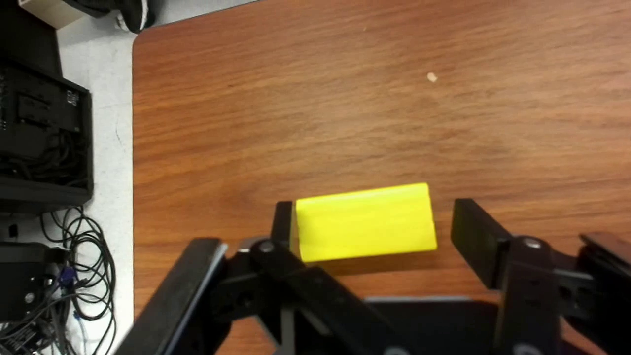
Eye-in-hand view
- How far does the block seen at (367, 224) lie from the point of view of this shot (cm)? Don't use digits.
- Seventeen centimetres
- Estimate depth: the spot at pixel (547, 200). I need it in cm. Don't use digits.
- Eighteen centimetres
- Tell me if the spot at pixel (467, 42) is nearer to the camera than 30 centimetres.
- Yes
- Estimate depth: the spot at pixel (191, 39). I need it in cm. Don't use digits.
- Twenty-four centimetres
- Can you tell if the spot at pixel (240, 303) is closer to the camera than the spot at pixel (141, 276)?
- Yes
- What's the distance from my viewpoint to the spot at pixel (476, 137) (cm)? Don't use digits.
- Nineteen centimetres
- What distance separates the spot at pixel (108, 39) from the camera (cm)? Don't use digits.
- One hundred sixteen centimetres
